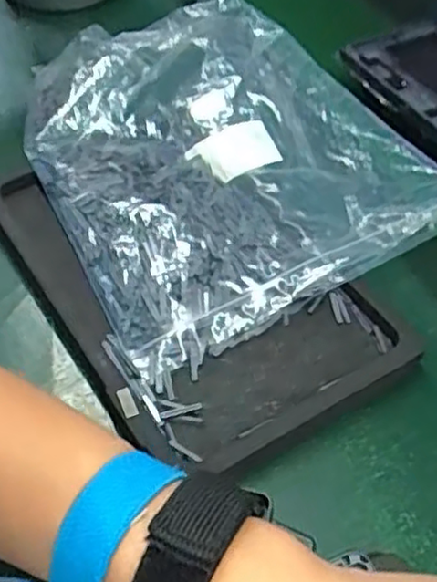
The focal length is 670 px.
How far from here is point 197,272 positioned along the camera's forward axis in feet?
1.23

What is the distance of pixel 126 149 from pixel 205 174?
0.185ft

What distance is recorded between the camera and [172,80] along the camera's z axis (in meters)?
0.50

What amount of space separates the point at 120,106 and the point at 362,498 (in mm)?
298

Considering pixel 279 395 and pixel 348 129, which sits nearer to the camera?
pixel 279 395

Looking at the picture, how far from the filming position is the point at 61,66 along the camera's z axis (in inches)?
20.04

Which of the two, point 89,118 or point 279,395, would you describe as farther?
point 89,118

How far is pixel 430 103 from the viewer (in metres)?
0.50

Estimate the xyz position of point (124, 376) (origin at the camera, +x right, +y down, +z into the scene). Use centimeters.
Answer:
(-4.8, 4.4, 34.2)

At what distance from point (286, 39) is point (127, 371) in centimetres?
29.3

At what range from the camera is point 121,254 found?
38.4cm

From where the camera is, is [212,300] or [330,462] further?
[212,300]

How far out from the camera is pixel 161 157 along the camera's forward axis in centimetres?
44.5

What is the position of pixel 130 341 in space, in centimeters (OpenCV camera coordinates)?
(-4.7, 2.7, 35.8)

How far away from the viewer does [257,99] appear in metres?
0.47

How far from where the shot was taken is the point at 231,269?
380 mm

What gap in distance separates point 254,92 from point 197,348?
0.687ft

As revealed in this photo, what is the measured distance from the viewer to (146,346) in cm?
35.4

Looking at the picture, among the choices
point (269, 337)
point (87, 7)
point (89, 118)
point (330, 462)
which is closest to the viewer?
point (330, 462)

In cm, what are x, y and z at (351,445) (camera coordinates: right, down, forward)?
(6.8, 7.9, 33.9)

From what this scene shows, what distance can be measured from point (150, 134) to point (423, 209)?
0.19m

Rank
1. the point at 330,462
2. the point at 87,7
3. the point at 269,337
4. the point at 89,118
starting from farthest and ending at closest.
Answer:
the point at 87,7
the point at 89,118
the point at 269,337
the point at 330,462
